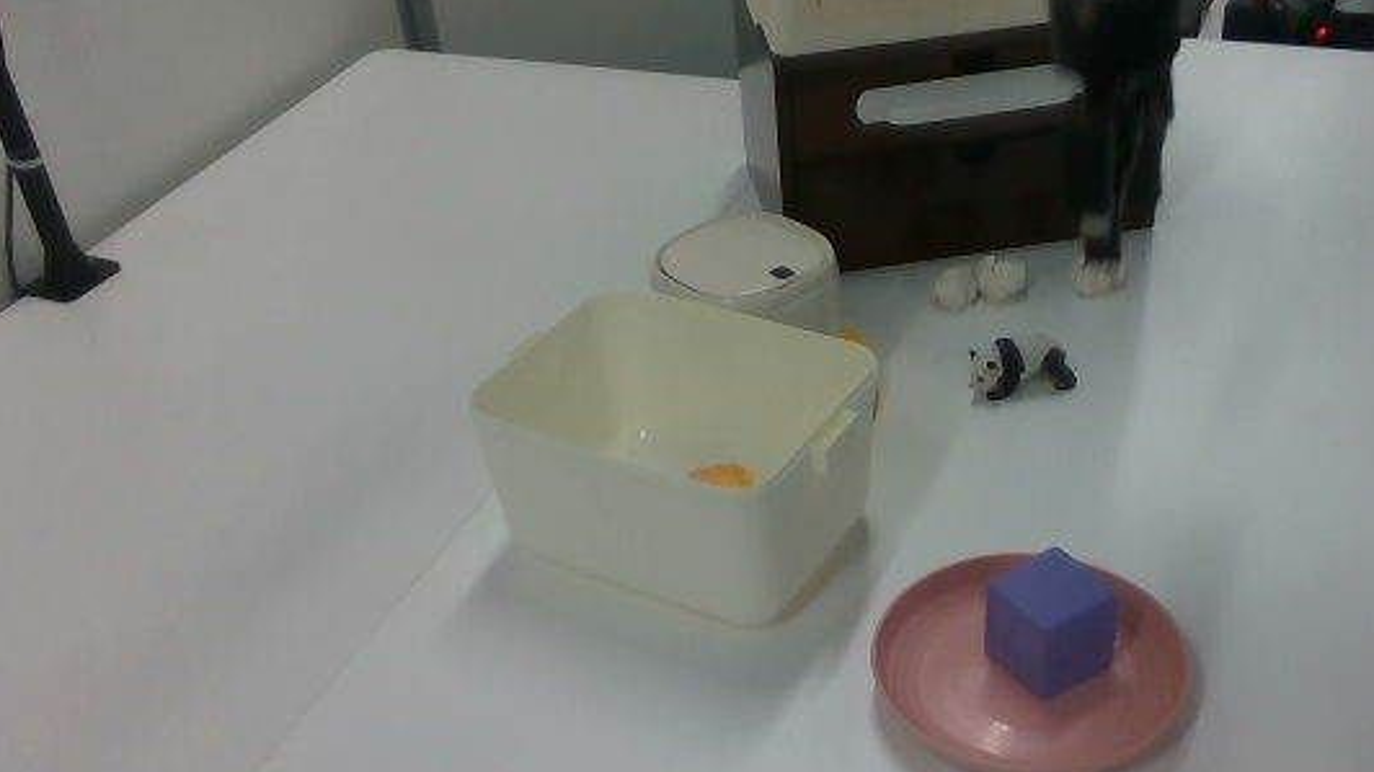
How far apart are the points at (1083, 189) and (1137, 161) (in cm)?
9.6
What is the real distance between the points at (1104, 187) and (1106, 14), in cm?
9.6
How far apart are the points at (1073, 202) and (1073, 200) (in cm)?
0.2
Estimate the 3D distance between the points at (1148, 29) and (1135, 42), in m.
0.010
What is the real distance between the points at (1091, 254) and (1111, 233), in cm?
1.7
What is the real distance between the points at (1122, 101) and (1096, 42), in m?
0.042
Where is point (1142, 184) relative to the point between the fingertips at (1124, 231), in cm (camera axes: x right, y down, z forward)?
1.7, -3.3, 2.4
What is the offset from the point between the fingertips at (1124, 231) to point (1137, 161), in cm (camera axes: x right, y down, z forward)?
1.2, -4.7, 1.7
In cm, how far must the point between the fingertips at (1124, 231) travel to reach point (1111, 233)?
5.6
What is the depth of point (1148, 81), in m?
0.956
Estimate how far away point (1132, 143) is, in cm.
92.4
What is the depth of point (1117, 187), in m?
0.925
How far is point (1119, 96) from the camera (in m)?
0.911
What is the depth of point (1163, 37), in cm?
89.5
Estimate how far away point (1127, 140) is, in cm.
92.4
